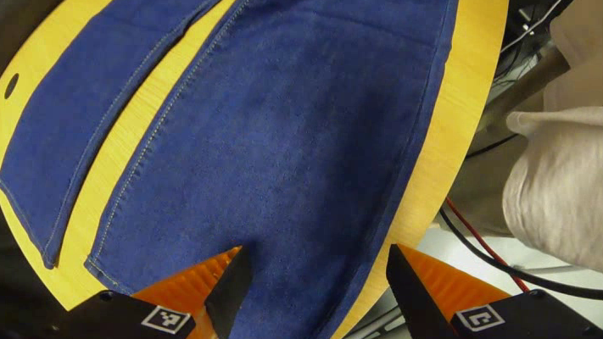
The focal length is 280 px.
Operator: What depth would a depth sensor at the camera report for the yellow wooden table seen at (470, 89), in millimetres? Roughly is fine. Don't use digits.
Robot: one hundred seventy-five millimetres
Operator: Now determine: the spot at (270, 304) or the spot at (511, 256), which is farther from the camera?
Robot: the spot at (511, 256)
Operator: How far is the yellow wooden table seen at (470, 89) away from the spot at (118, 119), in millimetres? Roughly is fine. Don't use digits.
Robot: three hundred sixteen millimetres
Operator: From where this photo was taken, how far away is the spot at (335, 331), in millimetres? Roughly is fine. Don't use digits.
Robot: one hundred fifty-six millimetres
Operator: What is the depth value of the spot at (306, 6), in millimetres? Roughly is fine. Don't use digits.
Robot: two hundred seven millimetres
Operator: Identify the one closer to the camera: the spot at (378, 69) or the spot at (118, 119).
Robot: the spot at (378, 69)
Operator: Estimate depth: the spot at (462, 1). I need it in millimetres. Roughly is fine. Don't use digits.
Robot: one hundred ninety-two millimetres
